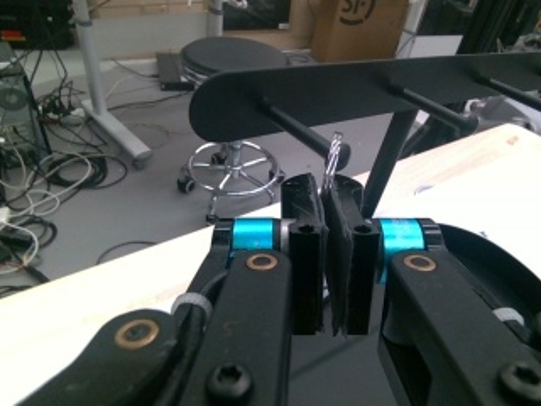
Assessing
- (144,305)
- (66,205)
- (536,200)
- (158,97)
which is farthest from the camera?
(158,97)

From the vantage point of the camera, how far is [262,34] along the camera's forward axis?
2.575 metres

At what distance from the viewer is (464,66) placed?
176mm

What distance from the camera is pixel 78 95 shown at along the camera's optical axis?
1.731 m

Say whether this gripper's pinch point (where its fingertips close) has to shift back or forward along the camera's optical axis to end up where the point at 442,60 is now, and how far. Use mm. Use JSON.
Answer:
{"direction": "forward", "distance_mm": 51}

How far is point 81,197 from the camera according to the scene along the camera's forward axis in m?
1.305

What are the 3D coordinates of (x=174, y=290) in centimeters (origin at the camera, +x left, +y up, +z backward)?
(7.8, -7.2, -30.6)

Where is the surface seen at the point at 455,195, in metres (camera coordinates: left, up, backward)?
(-0.220, 0.009, -0.426)

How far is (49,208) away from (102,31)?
28.28 inches

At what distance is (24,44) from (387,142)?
2609 millimetres

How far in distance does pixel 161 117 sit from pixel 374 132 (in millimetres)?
1091

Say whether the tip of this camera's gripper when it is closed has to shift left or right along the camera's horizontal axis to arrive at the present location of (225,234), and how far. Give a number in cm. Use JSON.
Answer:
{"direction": "left", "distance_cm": 2.6}

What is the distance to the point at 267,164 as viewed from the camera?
5.154 feet

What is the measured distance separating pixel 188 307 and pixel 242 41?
47.30 inches

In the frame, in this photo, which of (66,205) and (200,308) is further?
(66,205)

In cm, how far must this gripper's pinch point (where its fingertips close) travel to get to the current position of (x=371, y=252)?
3.2

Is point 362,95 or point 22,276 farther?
point 22,276

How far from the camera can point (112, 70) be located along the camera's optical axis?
6.923 ft

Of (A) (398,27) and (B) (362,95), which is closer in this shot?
(B) (362,95)

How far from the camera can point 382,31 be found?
240.7 cm

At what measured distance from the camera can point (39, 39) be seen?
2176 mm

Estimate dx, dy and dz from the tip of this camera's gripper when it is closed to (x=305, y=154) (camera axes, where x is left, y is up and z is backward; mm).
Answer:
(-146, 229, -1571)

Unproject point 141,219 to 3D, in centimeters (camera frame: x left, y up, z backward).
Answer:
(43.6, -5.4, -126.1)

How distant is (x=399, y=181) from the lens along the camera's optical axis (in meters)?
0.467

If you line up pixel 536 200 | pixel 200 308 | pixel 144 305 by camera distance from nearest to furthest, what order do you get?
pixel 200 308, pixel 144 305, pixel 536 200

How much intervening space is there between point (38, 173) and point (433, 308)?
5.118ft

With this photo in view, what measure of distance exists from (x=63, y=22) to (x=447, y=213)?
2506 mm
